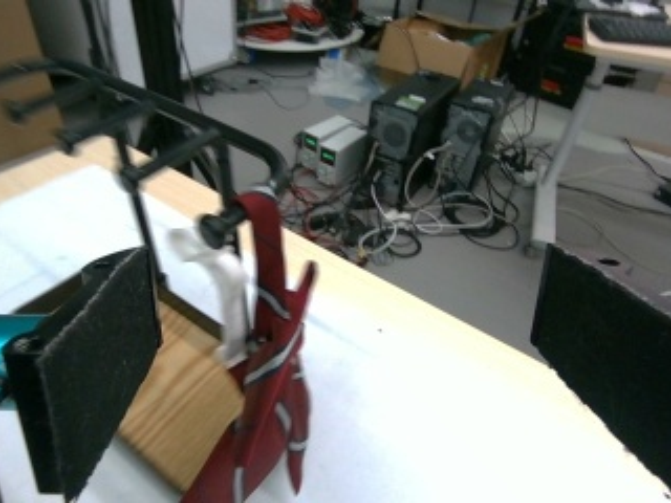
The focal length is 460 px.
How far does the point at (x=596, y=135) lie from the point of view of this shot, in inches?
Approx. 89.3 inches

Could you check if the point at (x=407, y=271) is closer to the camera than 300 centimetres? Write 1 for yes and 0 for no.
1

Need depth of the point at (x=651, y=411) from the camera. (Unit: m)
Approx. 0.076 metres

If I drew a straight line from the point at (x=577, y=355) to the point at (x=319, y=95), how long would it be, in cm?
Approx. 247.4 centimetres

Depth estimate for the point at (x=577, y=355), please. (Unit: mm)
Approx. 94 millimetres

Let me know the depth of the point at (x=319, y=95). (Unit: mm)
Approx. 2413 millimetres

